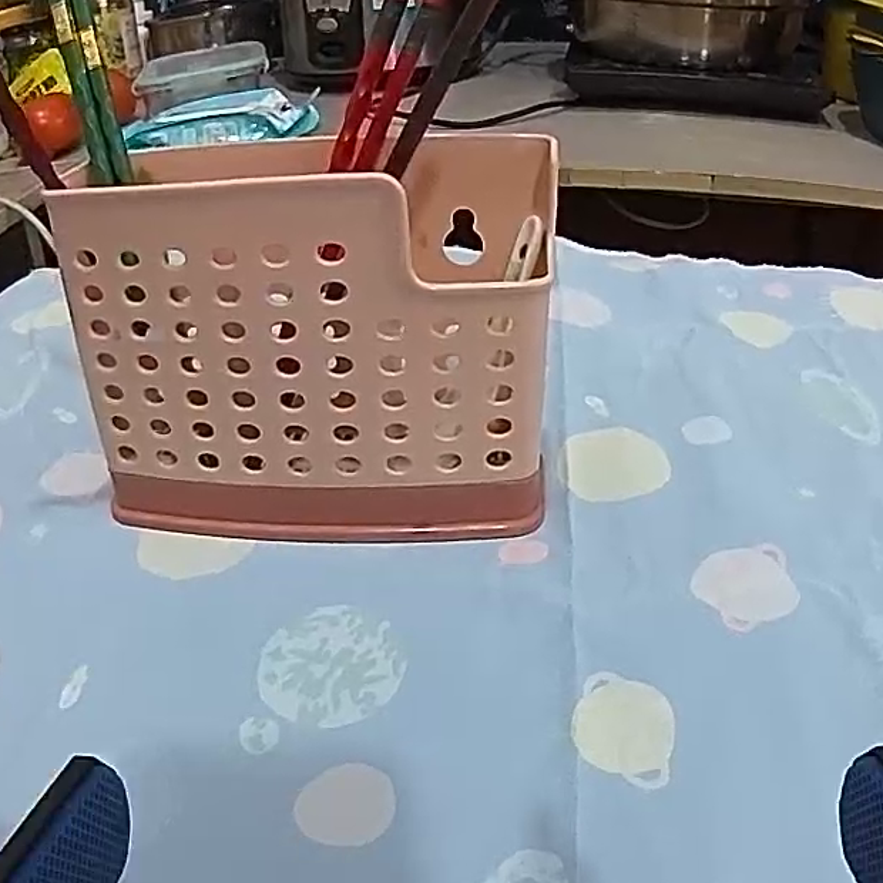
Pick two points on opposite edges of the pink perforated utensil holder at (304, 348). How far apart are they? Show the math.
Real span ≈ 15.9 cm
Edges: (302, 140), (302, 539)
Span in pixels = 539 - 140 = 399 px
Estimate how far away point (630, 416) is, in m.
0.415
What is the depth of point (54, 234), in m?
0.283
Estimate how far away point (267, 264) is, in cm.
28.3
